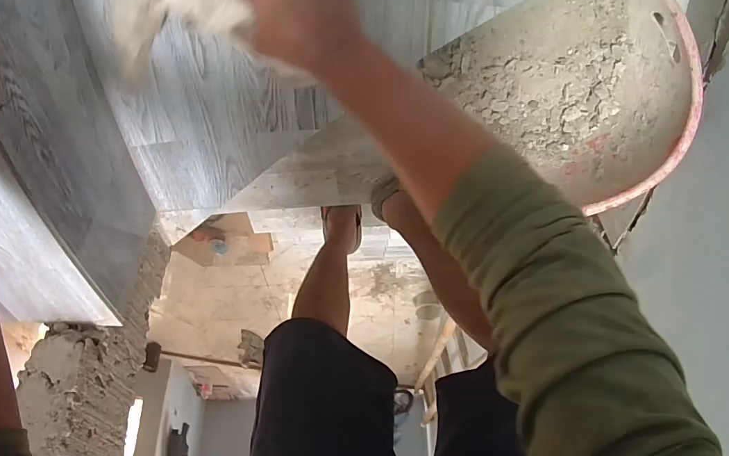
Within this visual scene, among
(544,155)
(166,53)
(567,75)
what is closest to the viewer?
(166,53)

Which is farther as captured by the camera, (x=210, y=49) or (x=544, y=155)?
(x=544, y=155)

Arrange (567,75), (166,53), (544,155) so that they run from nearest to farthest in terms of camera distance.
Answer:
(166,53) < (567,75) < (544,155)

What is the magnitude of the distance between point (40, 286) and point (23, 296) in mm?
60

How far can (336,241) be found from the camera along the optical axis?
96.3 cm

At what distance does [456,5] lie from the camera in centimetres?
38.8

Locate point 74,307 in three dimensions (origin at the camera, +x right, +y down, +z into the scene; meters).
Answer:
(-0.344, 0.087, 0.416)

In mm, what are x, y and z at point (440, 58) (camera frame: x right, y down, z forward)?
(115, -259, 609)

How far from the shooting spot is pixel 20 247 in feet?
1.120

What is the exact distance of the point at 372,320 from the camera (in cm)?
374.2

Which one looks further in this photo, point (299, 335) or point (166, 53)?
point (299, 335)

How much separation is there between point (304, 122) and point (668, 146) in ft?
1.884

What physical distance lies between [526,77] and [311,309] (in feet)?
1.811

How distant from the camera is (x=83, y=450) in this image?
1.170 feet

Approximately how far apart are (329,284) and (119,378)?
0.459m

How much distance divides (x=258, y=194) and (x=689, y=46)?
2.665 ft

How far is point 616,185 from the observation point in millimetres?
631

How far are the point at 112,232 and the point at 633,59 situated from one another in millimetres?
806

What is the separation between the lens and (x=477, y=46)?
0.586m

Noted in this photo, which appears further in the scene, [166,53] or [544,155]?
[544,155]

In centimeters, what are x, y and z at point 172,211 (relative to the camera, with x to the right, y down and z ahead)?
(-28.5, -2.8, 59.2)

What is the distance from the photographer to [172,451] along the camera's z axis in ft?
11.927

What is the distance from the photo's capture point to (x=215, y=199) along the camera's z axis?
1.889 ft
